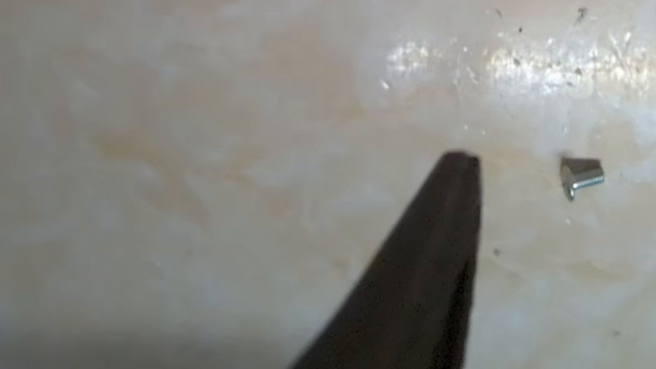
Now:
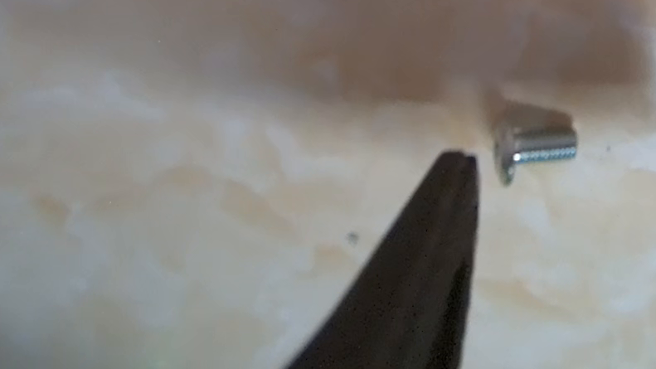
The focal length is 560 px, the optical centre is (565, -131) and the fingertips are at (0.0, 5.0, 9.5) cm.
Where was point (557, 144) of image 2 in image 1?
[594, 175]
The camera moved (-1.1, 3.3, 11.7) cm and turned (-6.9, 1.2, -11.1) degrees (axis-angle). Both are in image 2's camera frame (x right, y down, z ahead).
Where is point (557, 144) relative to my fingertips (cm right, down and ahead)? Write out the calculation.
Same point in image 1: (594, 175)
Lens distortion: small, but non-square pixels can throw off triangulation
Depth ≈ 11.2 cm
Right of the camera ≈ -0.2 cm
Down from the camera ≈ 5.2 cm
From the fingertips = (right, down, depth) - fingertips = (-0.2, 5.2, 11.2) - (0.0, 5.0, 9.5) = (-0.2, 0.2, 1.7) cm
Between the fingers? maybe
